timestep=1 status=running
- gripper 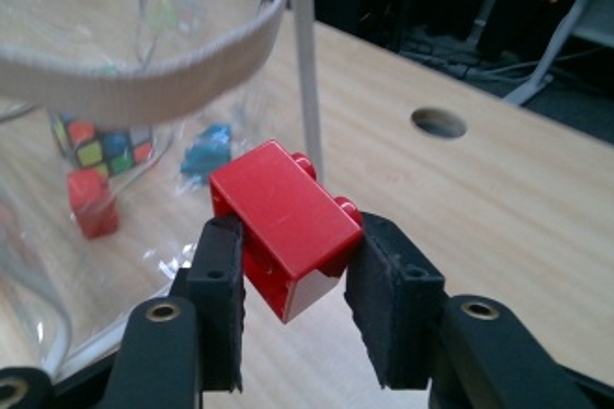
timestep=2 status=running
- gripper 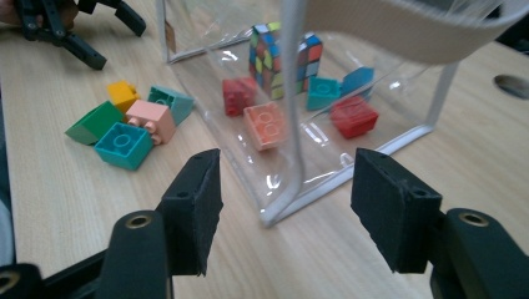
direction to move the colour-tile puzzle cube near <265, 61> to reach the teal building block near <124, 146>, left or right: left
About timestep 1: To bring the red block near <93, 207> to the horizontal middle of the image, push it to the right.
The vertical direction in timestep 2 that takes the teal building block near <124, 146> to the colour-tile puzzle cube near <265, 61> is up.
